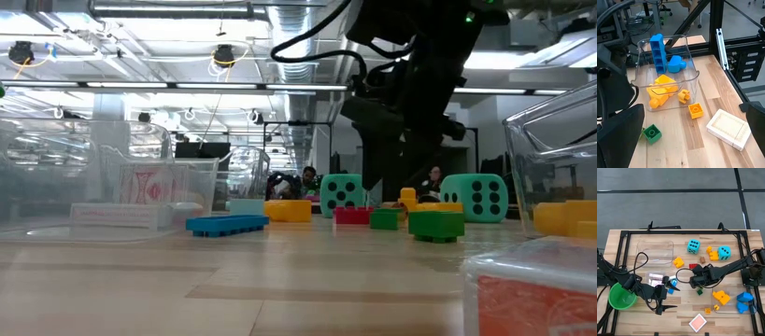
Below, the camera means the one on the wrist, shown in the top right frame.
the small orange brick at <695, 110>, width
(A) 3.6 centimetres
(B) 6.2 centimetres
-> (A) 3.6 centimetres
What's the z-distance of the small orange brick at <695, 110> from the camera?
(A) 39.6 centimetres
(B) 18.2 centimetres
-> (A) 39.6 centimetres
